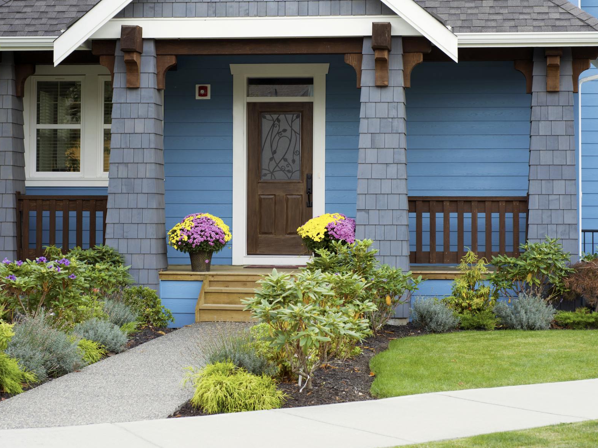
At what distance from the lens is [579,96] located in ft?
35.1

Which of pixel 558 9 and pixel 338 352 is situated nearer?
pixel 338 352

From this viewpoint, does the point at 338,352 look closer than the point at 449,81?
Yes

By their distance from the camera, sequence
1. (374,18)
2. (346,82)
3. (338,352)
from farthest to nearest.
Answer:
(346,82)
(374,18)
(338,352)

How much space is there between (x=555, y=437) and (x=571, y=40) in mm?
6002

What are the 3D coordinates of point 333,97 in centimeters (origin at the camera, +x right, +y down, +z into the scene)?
(49, -181, 1048)

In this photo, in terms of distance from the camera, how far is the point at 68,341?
21.7 feet

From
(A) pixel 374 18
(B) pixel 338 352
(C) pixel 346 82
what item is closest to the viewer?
(B) pixel 338 352

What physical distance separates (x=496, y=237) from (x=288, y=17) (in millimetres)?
4211

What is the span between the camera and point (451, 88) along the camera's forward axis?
10.4m

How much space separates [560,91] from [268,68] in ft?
13.2

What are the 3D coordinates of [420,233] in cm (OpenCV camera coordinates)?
(162, 12, 972)

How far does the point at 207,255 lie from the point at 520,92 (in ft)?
16.2

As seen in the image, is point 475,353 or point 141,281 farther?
point 141,281

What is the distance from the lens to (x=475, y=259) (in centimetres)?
913

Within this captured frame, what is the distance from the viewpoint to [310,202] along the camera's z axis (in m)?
10.4

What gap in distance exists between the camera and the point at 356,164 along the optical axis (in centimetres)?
1043

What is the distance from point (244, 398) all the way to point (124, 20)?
5768mm

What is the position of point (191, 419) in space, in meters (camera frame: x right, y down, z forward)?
(-0.71, 1.28, 4.82)

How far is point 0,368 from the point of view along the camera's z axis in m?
5.70

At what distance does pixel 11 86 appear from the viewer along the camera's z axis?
9767 mm

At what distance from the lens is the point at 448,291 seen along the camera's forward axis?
940 centimetres

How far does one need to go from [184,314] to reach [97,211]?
2.05 meters
